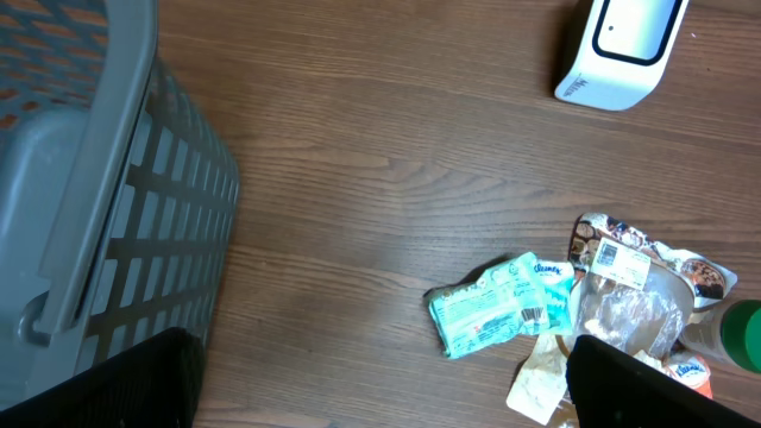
Please tell me the depth of the white barcode scanner as seen from the camera. I need it in centimeters. Tell me briefly. Roughly 37.8 centimetres from the viewpoint.
Say the move that gets the fingers lined up with the grey basket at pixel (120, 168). I need it in centimeters. Answer in a sentence. Go 10.3 centimetres left and 2.2 centimetres up.
lateral delta fingertips to the white barcode scanner
I need it in centimeters. Tell me briefly. 23.7 centimetres right or so.
Teleop check — nudging the hand 14 centimetres forward, would it still be short of the grey basket? Yes or no? No
